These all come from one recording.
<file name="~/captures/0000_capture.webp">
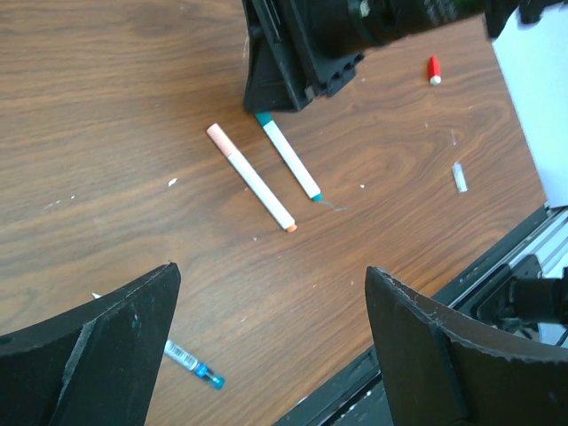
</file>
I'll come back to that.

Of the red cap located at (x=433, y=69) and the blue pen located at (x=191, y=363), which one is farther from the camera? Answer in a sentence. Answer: In this photo, of the blue pen located at (x=191, y=363) and the red cap located at (x=433, y=69), the more distant one is the red cap.
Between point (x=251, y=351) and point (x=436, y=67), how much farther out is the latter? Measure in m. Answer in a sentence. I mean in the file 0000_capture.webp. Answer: From the camera, point (x=436, y=67) is more distant than point (x=251, y=351) by 0.198 metres.
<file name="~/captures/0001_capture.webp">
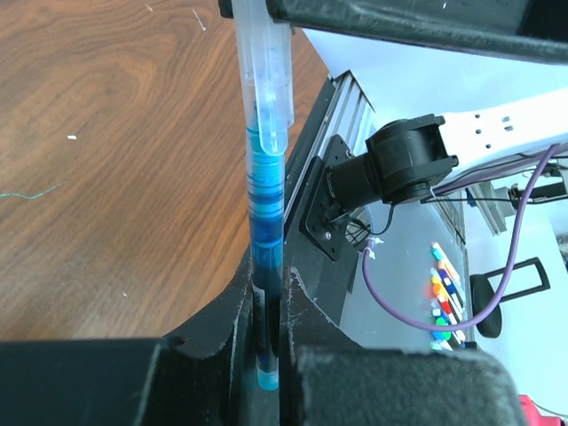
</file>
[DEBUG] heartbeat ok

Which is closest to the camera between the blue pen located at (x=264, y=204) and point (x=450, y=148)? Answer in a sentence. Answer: Looking at the blue pen located at (x=264, y=204) and point (x=450, y=148), the camera sits closer to the blue pen located at (x=264, y=204).
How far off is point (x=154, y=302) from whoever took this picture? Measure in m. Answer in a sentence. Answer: The camera sees point (x=154, y=302) at a depth of 0.242 metres.
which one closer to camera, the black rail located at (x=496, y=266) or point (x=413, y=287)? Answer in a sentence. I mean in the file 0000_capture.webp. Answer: When the black rail located at (x=496, y=266) and point (x=413, y=287) are compared by distance to the camera, the closer is point (x=413, y=287).
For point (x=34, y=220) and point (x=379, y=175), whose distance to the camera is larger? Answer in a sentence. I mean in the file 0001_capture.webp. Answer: Of point (x=34, y=220) and point (x=379, y=175), the more remote from the camera is point (x=379, y=175).
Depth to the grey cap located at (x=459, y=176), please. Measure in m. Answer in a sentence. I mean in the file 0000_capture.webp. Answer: The depth at the grey cap located at (x=459, y=176) is 0.498 metres.
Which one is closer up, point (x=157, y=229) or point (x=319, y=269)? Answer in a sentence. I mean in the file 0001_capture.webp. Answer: Comparing how far point (x=157, y=229) and point (x=319, y=269) are from the camera, the nearer is point (x=157, y=229).
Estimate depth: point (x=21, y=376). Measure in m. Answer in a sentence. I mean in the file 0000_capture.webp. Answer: From where the picture was taken, point (x=21, y=376) is about 0.060 metres away.
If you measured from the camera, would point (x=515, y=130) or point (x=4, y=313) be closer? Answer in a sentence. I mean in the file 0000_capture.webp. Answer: Between point (x=4, y=313) and point (x=515, y=130), the nearer to the camera turns out to be point (x=4, y=313).
